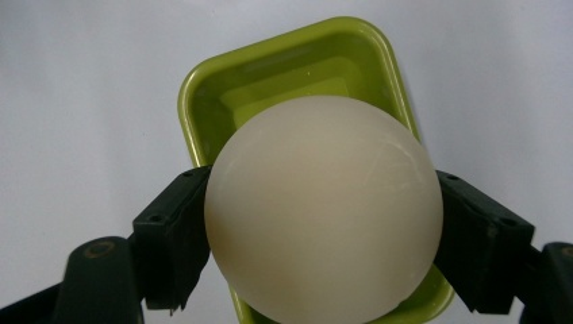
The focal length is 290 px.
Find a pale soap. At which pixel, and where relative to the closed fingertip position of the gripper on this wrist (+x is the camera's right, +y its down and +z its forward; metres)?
(322, 208), offset (0.000, 0.005, -0.041)

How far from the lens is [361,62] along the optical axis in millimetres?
130

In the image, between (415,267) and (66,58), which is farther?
(66,58)

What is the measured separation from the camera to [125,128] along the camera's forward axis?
6.52 inches

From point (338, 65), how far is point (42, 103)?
0.558ft

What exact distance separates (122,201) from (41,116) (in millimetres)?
70

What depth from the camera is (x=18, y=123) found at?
0.171 m

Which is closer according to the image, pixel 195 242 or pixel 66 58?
pixel 195 242

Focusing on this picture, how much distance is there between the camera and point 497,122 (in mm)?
149

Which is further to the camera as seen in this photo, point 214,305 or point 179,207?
point 214,305

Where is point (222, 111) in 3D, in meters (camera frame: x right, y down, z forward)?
(-0.031, -0.024, 0.142)

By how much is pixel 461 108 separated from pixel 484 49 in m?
0.032

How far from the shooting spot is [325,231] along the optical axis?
72 mm

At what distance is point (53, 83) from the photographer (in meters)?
0.169

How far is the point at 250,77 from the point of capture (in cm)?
13.4

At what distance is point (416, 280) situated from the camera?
77 millimetres

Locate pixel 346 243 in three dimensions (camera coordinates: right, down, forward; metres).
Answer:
(0.015, 0.020, 0.072)

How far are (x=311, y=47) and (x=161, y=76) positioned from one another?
89 millimetres
